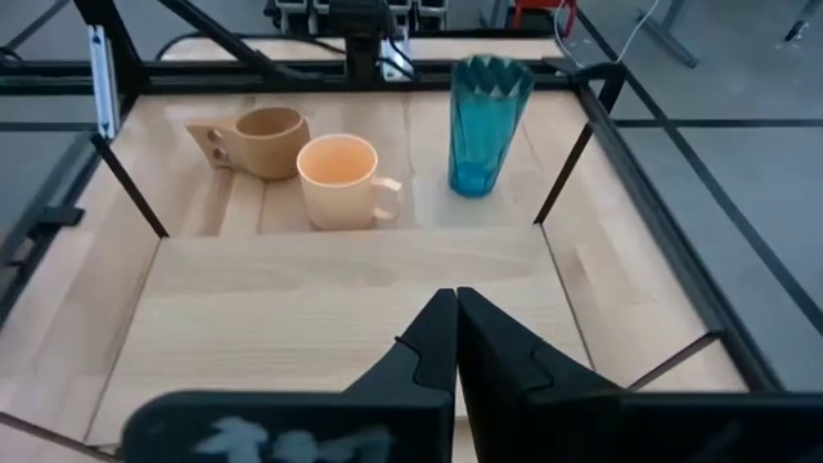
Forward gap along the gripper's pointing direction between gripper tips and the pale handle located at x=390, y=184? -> 13.3 in ahead.
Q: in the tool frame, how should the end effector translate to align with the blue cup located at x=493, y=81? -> Adjust 3.1 in to the right and 2.0 in up.
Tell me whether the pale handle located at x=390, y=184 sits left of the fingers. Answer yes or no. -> Yes.
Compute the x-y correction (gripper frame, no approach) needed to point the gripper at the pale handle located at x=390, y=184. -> The sideways and vertical offset from the gripper's axis to the pale handle located at x=390, y=184 is 1.4 in to the left and 2.0 in down.
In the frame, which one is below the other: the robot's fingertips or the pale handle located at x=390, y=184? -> In the frame, the robot's fingertips are below the pale handle located at x=390, y=184.
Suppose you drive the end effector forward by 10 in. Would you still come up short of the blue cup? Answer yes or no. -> Yes.
